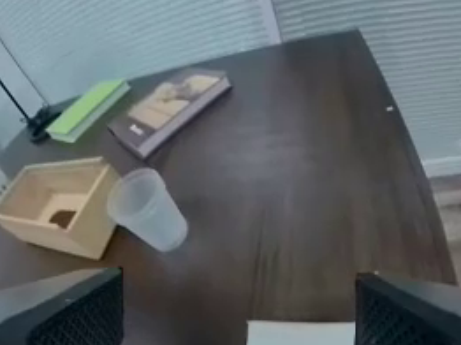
(1) Measure longest side of the white paper cup at pixel (153, 205).
Solution: 10.3 cm
(2) Estimate, in the real 3D scene, the distance from the green notebook at pixel (102, 95) to the white paper cup at pixel (153, 205).
Solution: 56.9 cm
(3) What's the camera depth reading for the brown hardcover book at pixel (189, 92)?
Solution: 53.5 cm
